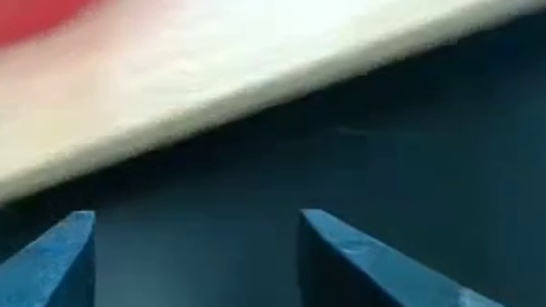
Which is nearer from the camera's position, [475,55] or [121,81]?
[121,81]

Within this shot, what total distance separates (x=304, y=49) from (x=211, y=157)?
56mm

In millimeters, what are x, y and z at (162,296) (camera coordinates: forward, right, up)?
(197, -36, -47)

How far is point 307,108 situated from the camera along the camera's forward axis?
224 millimetres

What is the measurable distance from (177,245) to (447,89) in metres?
0.11

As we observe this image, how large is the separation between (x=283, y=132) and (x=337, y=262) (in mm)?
130

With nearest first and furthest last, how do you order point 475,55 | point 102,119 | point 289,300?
1. point 102,119
2. point 289,300
3. point 475,55

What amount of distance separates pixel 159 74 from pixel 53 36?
0.04 m

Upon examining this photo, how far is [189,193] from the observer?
211 millimetres

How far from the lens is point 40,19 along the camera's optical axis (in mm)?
172

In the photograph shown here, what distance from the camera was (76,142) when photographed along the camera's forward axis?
17.0 centimetres

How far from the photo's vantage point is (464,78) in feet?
0.75

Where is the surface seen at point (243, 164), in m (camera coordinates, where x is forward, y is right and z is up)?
(0.215, -0.011, -0.004)

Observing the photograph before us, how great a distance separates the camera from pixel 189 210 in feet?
0.69

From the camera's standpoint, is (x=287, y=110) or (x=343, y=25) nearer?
(x=343, y=25)

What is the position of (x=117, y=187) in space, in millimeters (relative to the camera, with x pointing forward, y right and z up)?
(211, -55, -12)

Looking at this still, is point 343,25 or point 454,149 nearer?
point 343,25

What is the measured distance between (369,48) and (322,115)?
0.146 ft

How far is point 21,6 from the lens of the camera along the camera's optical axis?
16.1 centimetres

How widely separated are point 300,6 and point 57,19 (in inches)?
2.89

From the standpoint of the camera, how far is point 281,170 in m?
0.21

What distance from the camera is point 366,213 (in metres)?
0.21

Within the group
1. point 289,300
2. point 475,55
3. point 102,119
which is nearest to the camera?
point 102,119
